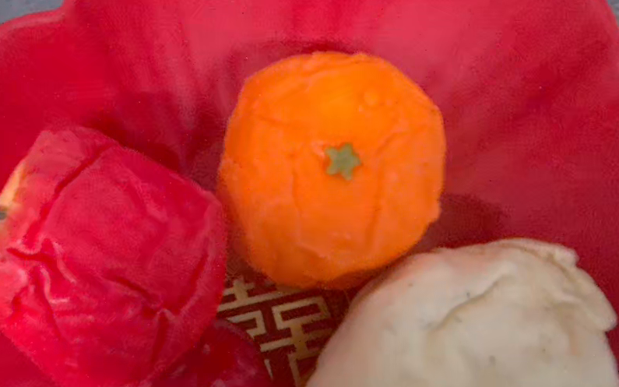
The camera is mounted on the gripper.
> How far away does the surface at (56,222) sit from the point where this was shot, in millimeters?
approx. 113 millimeters
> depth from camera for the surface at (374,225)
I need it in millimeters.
approx. 154 millimeters
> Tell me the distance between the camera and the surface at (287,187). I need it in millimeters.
approx. 149 millimeters
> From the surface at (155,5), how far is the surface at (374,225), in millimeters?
approx. 97 millimeters
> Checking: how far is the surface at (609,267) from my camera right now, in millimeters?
approx. 192 millimeters
